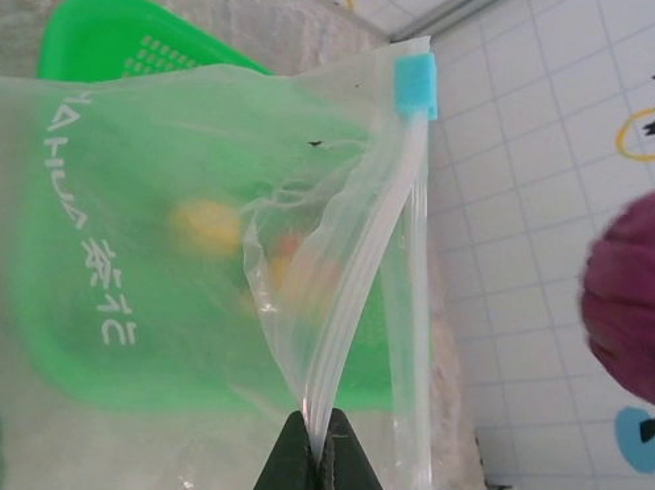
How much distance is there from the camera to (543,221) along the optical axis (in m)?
0.753

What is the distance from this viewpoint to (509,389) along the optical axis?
77.1 cm

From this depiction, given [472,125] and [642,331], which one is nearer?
[642,331]

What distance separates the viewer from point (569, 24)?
741 mm

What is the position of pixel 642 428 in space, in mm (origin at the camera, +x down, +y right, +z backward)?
(236, 403, -663)

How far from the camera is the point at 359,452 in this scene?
2.94 inches

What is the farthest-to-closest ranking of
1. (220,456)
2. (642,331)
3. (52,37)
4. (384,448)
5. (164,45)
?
(384,448)
(220,456)
(164,45)
(52,37)
(642,331)

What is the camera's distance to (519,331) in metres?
0.766

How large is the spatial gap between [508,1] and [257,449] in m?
0.735

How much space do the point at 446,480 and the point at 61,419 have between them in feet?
1.586

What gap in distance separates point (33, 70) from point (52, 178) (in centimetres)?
10.4

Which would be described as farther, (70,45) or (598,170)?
(598,170)

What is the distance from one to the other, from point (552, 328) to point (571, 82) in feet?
1.139

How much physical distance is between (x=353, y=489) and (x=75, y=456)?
329 millimetres

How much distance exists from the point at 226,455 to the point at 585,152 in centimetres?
61.3

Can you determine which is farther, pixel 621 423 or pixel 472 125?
pixel 472 125

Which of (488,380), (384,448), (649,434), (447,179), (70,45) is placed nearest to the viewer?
(70,45)

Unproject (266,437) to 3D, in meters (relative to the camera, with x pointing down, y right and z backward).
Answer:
(0.163, -0.052, -0.431)

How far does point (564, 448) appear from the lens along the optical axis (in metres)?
0.720

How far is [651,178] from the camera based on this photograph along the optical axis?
0.670 m

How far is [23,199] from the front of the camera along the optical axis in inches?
12.71

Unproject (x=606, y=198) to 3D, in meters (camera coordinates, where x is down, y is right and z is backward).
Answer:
(-0.062, 0.373, -0.702)

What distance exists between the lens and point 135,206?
34.5cm
